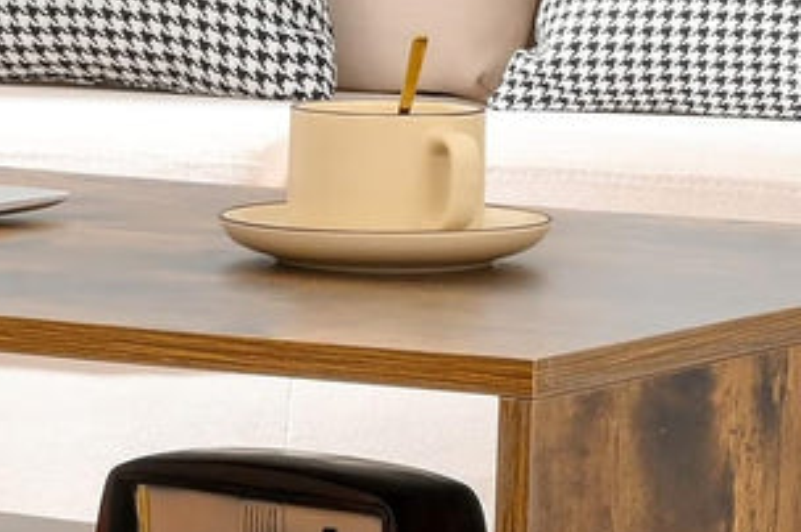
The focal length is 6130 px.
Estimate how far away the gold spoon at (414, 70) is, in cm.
277.6
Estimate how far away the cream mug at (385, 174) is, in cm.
277.2
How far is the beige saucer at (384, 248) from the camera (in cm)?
275.6
